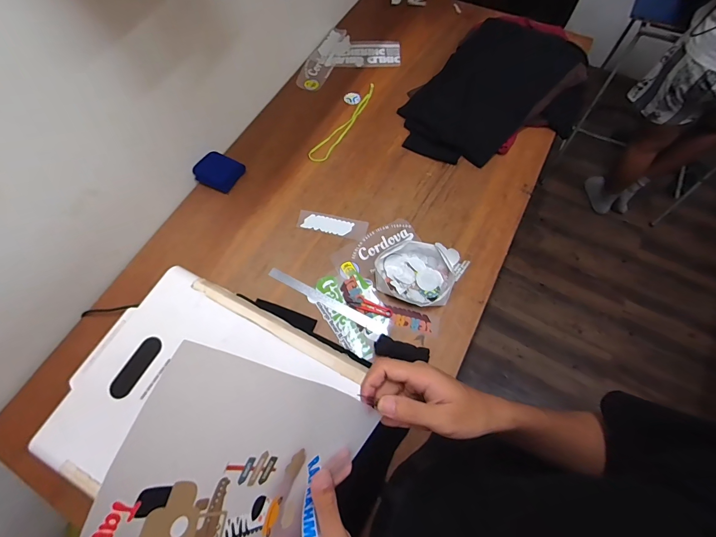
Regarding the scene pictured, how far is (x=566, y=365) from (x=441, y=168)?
1.175 m

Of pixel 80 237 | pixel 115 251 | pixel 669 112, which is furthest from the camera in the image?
pixel 669 112

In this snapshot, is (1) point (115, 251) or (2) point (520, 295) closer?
(1) point (115, 251)

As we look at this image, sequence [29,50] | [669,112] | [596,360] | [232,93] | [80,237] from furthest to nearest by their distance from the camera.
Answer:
[596,360] > [669,112] > [232,93] > [80,237] > [29,50]

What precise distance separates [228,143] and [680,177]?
2.287 m

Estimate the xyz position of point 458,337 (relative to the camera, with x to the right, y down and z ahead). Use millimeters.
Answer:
(248, 170, 838)

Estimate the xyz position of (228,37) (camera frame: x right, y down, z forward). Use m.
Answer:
(-0.352, -0.628, 0.927)

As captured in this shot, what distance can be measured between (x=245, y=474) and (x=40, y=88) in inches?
32.30

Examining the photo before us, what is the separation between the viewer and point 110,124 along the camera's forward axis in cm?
77.3

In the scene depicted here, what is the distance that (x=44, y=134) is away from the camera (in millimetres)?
683

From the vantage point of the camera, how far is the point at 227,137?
1077 mm

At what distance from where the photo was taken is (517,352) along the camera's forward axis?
157.5 cm

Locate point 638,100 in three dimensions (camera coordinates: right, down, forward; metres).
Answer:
(1.116, -0.668, 1.359)

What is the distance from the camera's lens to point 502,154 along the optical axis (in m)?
1.057

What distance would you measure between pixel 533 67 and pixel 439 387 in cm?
116.4

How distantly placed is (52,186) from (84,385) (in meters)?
0.438

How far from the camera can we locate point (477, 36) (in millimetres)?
1137

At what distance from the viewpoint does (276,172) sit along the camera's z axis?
105.4 cm

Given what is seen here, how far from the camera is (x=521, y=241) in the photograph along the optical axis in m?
1.823

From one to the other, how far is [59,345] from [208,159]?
0.631 metres

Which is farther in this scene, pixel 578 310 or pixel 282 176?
pixel 578 310

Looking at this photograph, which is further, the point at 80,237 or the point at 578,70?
the point at 578,70

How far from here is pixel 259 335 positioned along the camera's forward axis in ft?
2.213
